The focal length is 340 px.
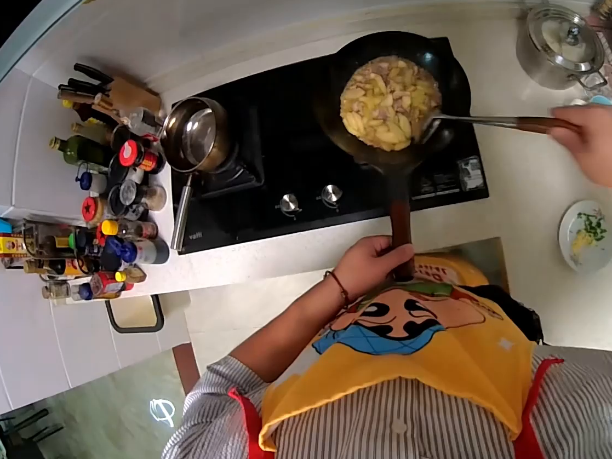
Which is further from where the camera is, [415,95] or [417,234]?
[417,234]

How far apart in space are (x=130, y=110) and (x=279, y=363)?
0.757 metres

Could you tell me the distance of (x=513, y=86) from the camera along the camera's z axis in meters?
0.704

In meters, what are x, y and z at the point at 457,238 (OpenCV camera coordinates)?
(0.328, 0.021, 0.686)

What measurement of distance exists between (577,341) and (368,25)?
0.962 m

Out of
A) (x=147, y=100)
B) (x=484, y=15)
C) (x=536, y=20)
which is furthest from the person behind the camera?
(x=147, y=100)

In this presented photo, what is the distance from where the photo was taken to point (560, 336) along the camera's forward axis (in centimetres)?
60.3

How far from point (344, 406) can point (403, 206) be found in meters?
0.375

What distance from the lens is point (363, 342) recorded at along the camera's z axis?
31.1 centimetres

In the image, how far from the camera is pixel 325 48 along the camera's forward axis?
2.550ft

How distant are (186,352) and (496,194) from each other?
1.894 metres

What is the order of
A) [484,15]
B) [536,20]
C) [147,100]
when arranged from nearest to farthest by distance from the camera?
[536,20] → [484,15] → [147,100]

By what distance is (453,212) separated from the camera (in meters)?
0.694

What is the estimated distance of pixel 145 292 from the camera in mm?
909

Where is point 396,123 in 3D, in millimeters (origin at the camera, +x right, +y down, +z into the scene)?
(174, -214, 639)

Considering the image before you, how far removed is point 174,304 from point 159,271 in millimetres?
233

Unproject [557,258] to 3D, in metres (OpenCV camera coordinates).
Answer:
(0.561, 0.071, 0.610)

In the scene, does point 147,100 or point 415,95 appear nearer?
point 415,95

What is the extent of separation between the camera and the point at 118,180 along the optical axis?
0.852 metres

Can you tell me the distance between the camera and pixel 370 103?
2.112ft

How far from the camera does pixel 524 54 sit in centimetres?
63.6

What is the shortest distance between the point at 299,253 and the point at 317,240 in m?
0.055

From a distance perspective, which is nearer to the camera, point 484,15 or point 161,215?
point 484,15
